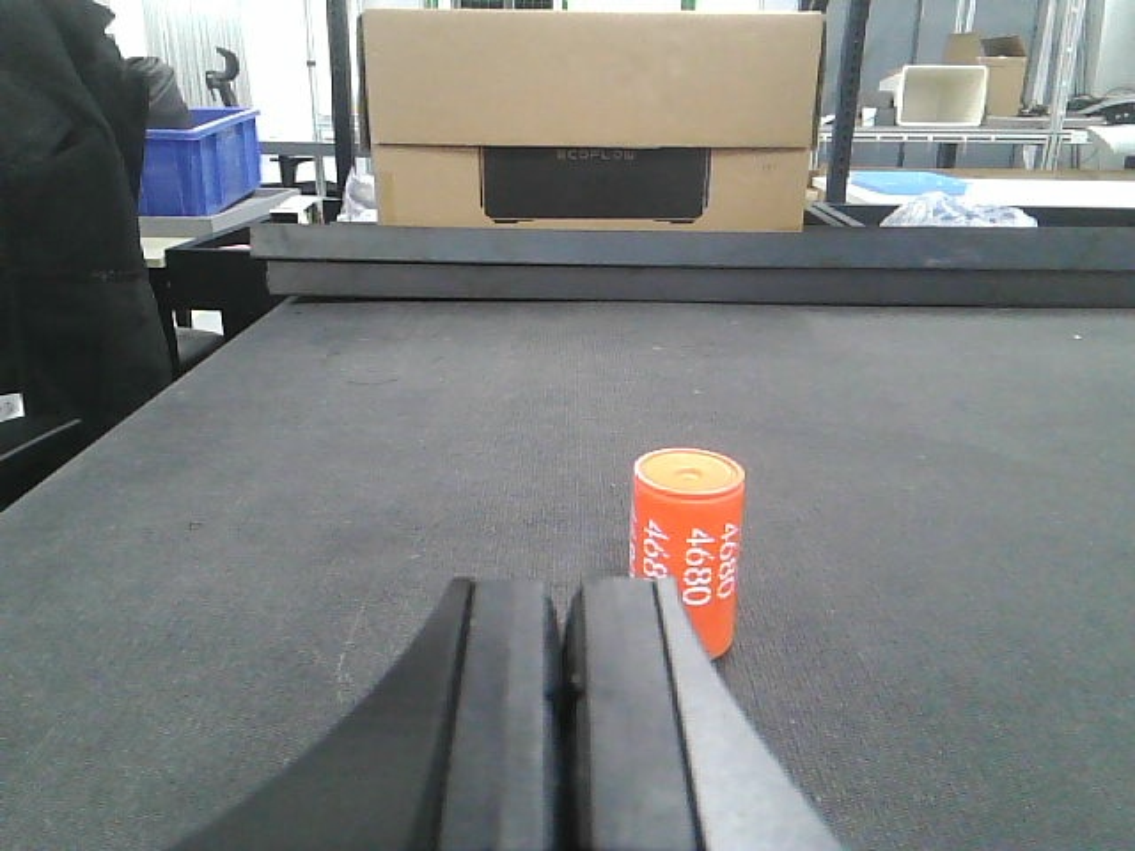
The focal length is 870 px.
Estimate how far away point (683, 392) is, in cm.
67.2
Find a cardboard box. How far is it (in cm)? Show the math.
Position in the image: (589, 121)
Endpoints: (363, 118), (815, 123)
Apparent size = √((815 - 363)² + (123 - 118)²) = 452 px
Real size ≈ 46.7 cm
Depth = focal length · real size / apparent size = 870 · 46.7 / 452 = 89.9 cm
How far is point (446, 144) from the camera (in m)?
0.881
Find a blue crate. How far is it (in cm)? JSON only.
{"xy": [197, 158], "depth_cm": 141.5}
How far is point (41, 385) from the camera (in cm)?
94.3
